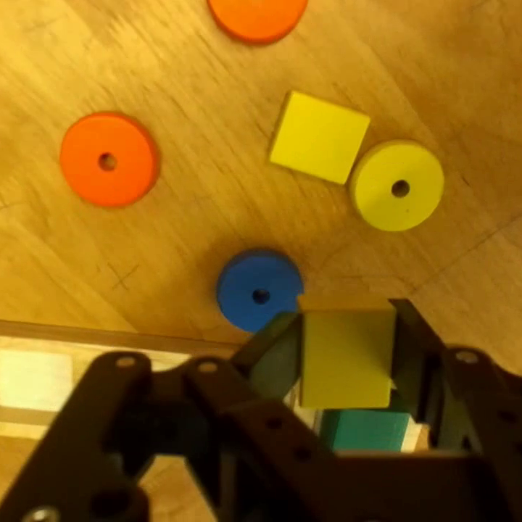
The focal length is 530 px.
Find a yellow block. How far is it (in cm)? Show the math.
Position in the image: (323, 129)
Edge pixels: (279, 125), (358, 151)
Size in the image = √((358 - 279)² + (151 - 125)²) = 83 px
True size ≈ 3.3 cm
Distance from the camera = focal length × true size / size in the image = 530 × 3.3 / 83 = 21.1 cm
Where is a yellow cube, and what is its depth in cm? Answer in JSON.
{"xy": [346, 336], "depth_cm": 16.0}
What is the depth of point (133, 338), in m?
0.239
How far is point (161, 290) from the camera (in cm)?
23.6
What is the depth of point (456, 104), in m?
0.211
